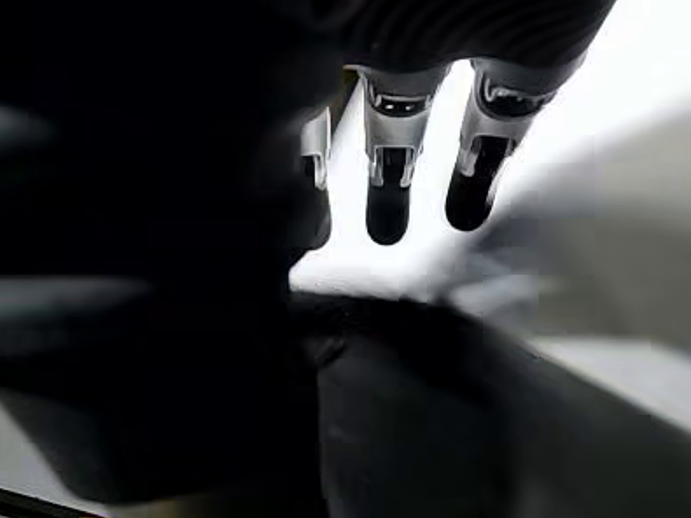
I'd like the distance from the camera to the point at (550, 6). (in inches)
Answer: Its depth is about 3.0 inches.
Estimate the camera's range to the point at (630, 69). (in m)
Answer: I'd estimate 0.121 metres.
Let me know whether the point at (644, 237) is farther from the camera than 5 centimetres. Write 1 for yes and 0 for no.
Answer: 1
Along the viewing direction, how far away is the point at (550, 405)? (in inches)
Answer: It's 2.7 inches away.
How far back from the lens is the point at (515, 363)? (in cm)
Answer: That's 7.6 centimetres.
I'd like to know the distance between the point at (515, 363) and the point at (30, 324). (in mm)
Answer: Straight line: 62 millimetres.
